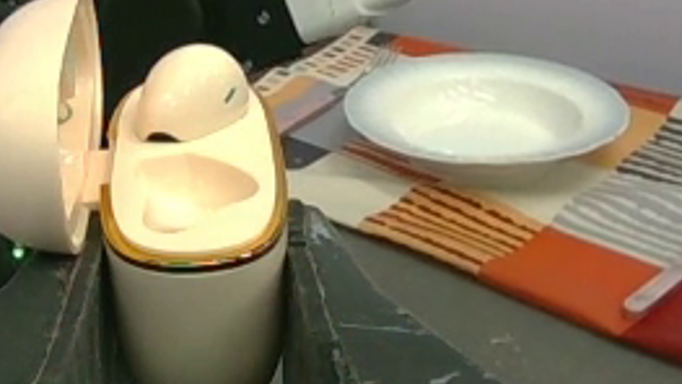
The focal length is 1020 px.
Q: In a frame centered on the lid located at (29, 118) with image x pointing right, is the x coordinate of the pale earbud located at (195, 92) positive or negative?
A) positive B) negative
A: A
Q: In a 1x2 grid whose cells are indexed by increasing x, which cell contains the lid located at (29, 118), column 0 or column 1?
A) column 1 B) column 0
A: B
Q: Laying a cloth over one half of the frame, left or right, which half leaves the part of the pale peach charging case located at (190, 208) uncovered?
A) right B) left
A: A
